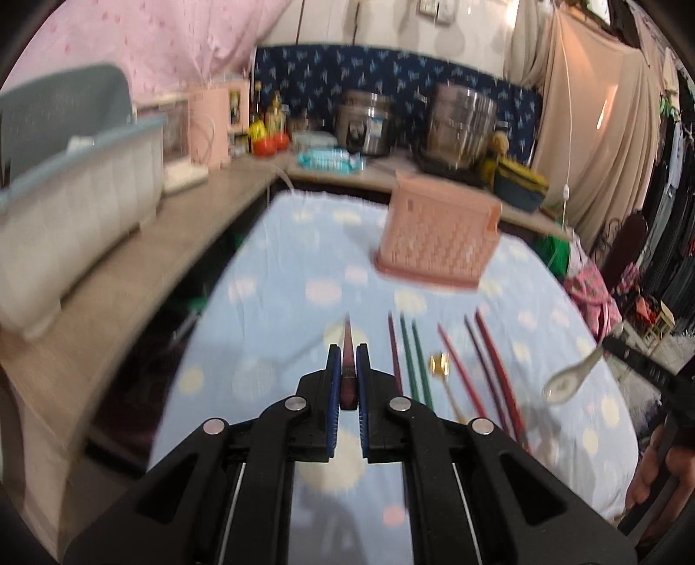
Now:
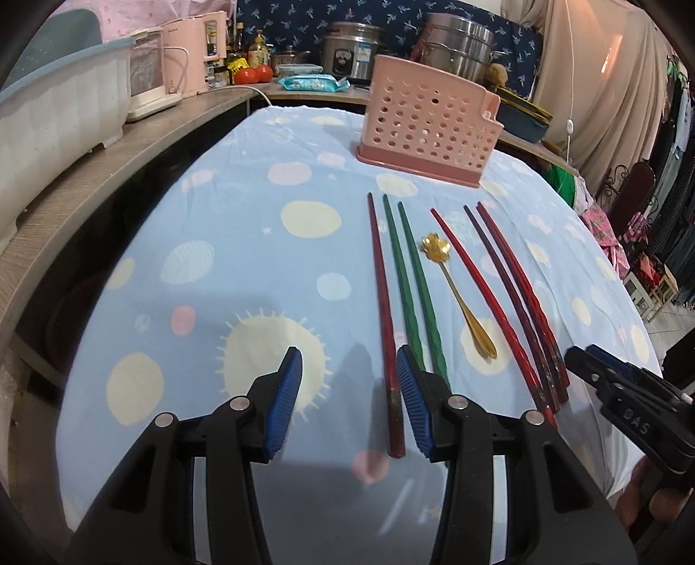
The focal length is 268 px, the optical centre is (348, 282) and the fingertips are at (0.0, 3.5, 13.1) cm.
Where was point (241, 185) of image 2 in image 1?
[283, 302]
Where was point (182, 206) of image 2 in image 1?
[236, 321]
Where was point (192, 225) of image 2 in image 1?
[249, 341]
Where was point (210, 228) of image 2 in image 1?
[267, 348]
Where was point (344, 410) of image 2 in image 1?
[375, 484]
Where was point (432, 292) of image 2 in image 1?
[435, 403]
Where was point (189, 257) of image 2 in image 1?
[256, 375]
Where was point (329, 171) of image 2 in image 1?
[356, 290]
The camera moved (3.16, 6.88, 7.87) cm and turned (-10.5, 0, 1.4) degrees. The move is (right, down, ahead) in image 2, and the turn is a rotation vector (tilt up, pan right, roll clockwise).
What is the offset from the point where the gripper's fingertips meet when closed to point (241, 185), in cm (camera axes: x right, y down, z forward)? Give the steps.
Match in image 1: (283, 302)
Lens distortion: too large to triangulate
Estimated depth ≈ 25.4 cm
Right of the camera ≈ -11.3 cm
Down from the camera ≈ -10.2 cm
Offset = (right, down, depth) - fingertips = (-11.3, -10.2, 25.4) - (0.0, 3.5, 13.1) = (-11.3, -13.7, 12.3) cm
Between the fingers? no
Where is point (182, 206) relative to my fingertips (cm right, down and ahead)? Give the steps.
Match in image 1: (236, 321)
Lens distortion: too large to triangulate
Estimated depth ≈ 22.4 cm
Right of the camera ≈ -16.6 cm
Down from the camera ≈ -7.6 cm
Offset = (right, down, depth) - fingertips = (-16.6, -7.6, 22.4) - (0.0, 3.5, 13.1) = (-16.6, -11.1, 9.3) cm
Between the fingers? no
